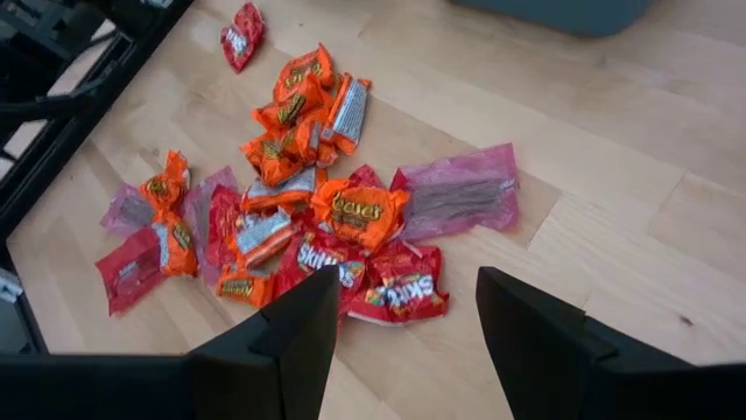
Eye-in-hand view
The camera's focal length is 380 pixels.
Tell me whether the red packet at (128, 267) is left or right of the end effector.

left

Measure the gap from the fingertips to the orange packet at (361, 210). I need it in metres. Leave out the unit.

0.171

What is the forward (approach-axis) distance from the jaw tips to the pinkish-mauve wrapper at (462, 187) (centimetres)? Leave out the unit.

17.2

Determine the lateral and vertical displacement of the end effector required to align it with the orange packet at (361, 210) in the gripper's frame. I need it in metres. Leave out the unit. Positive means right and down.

(-0.021, 0.041)

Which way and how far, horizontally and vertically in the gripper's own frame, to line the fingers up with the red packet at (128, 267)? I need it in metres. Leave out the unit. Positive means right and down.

(-0.271, 0.137)

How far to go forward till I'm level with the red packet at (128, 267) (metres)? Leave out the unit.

0.252

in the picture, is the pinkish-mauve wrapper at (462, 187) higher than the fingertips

yes

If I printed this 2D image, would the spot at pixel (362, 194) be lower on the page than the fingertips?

no

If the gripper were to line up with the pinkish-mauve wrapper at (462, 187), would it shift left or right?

right

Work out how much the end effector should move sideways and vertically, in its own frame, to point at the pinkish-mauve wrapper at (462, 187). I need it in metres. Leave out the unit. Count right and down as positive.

(0.053, 0.025)

